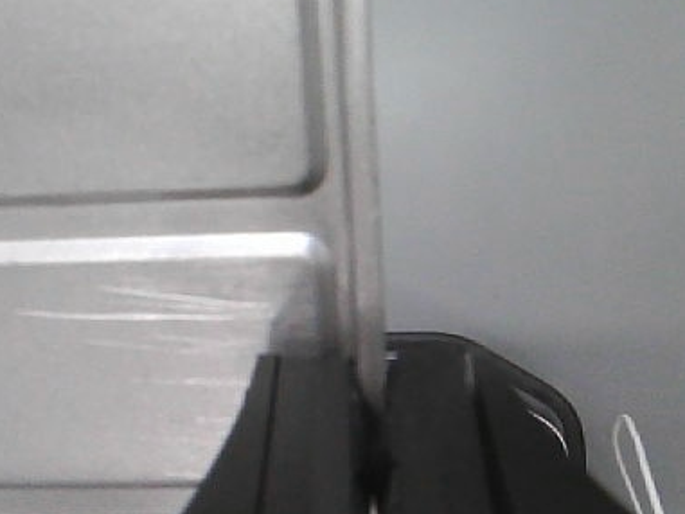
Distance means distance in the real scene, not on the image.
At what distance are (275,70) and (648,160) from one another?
90.0cm

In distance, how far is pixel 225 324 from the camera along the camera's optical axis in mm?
140

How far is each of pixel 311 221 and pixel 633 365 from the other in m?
0.896

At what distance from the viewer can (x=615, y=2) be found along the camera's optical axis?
3.033ft

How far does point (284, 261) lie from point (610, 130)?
0.878m

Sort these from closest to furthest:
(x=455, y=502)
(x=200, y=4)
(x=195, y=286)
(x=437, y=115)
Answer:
(x=455, y=502) < (x=200, y=4) < (x=195, y=286) < (x=437, y=115)

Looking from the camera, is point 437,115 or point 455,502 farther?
point 437,115

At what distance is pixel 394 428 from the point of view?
98 mm

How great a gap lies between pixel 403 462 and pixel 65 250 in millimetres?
77

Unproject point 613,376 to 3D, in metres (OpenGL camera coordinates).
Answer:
(0.289, -0.126, -0.960)

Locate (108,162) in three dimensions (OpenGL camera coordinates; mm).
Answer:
(-35, 14, -135)

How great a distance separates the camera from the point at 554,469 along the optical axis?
0.287 ft

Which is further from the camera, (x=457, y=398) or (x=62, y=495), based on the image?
(x=62, y=495)

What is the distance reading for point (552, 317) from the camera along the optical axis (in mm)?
968

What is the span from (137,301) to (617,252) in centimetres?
85.5

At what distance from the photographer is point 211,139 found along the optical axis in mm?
128

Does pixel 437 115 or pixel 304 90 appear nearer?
pixel 304 90

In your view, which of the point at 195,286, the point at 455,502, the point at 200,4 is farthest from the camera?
the point at 195,286

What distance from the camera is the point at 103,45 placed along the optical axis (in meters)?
0.121

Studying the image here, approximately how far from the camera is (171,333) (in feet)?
0.479

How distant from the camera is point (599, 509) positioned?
0.081 metres

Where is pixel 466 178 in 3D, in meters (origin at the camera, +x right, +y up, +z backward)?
(0.140, 0.089, -0.995)

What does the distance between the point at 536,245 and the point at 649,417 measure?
0.224 meters
